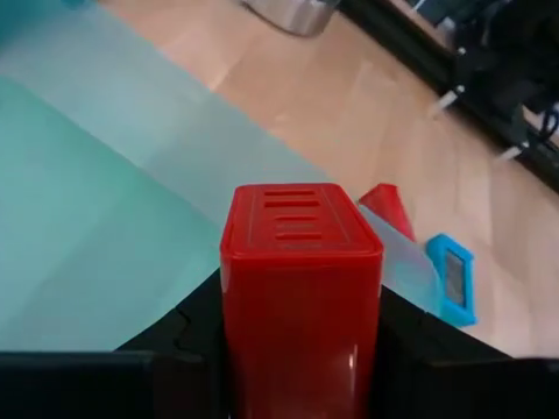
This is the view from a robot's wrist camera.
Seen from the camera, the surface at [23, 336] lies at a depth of 5 in.
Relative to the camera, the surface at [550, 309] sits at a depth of 14 in.
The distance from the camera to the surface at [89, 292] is 6 in.
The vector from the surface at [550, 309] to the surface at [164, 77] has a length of 15 in.
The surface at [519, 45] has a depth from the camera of 17 in.
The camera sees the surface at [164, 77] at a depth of 10 in.
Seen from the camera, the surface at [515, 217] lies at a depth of 16 in.
